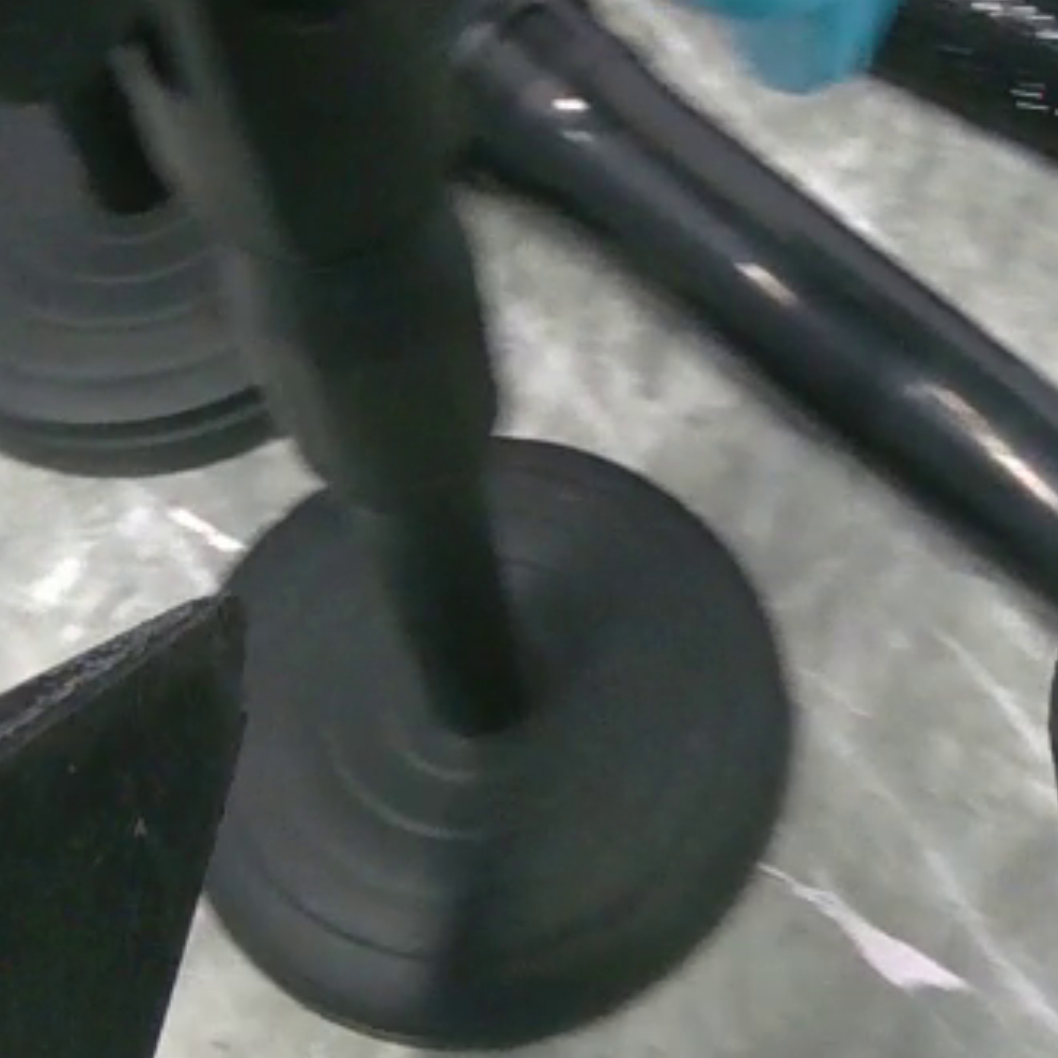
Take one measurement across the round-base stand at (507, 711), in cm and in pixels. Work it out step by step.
Physical size ≈ 10.9 cm
Opposite edges: (482, 1047), (528, 443)
Size in the image = √((528 − 482)² + (1047 − 443)²) = 606 px
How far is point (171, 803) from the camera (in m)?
0.128
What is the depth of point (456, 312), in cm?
13.5
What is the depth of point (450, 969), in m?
0.218
